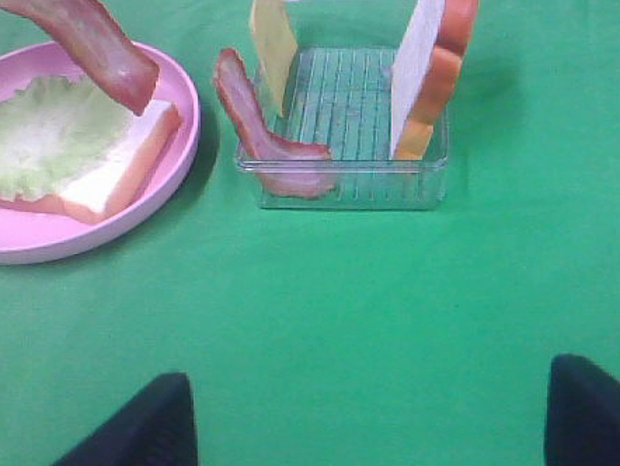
**Question:** Give the depth of the spot at column 424, row 52 relative to the camera. In mm, please.
**Answer:** 425 mm

**Question:** Need depth of the spot at column 327, row 145 from the camera. In mm, please.
**Answer:** 501 mm

**Question:** If you stretched a string from the spot at column 327, row 145 straight to the spot at column 432, row 155, how long would it be? In mm, please.
**Answer:** 81 mm

**Question:** Straight-line distance, the spot at column 383, row 141 to the spot at column 424, row 52? In mm, please.
**Answer:** 87 mm

**Question:** How far does the camera sit from the spot at column 432, row 155? In mm, please.
**Answer:** 458 mm

**Question:** distance the spot at column 220, row 3 and the spot at column 446, row 216
In mm, please.
**Answer:** 311 mm

**Question:** What is the distance between the camera and the spot at column 220, row 3? In mm, please.
**Answer:** 628 mm

